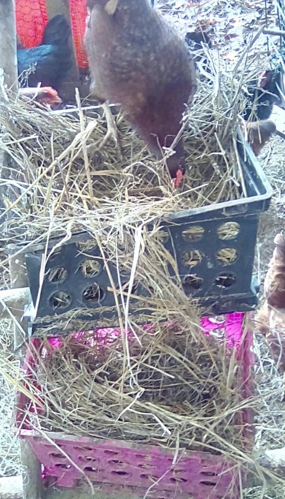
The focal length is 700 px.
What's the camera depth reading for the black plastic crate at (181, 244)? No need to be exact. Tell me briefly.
The camera is 1050 mm from the black plastic crate at (181, 244).

